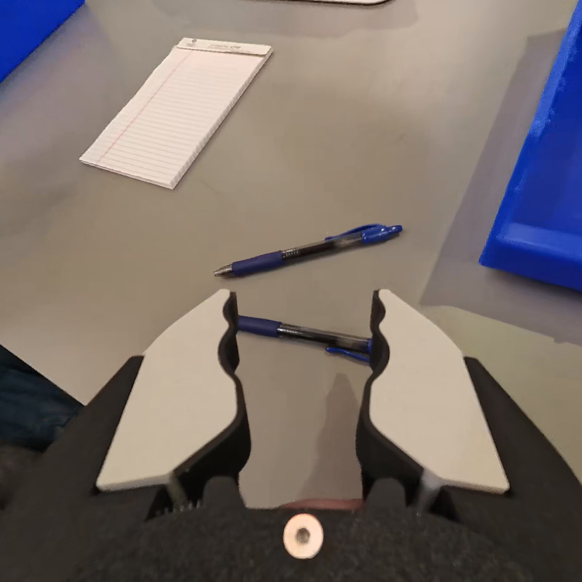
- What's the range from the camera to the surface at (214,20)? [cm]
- Looks like 43.8 cm.
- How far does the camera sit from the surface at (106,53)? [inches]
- About 18.1 in from the camera.
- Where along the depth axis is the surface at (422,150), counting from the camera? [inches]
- The depth is 10.5 in.
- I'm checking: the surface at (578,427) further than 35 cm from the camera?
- No.
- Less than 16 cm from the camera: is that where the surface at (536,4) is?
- No.
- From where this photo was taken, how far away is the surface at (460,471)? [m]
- I'd say 0.058 m.
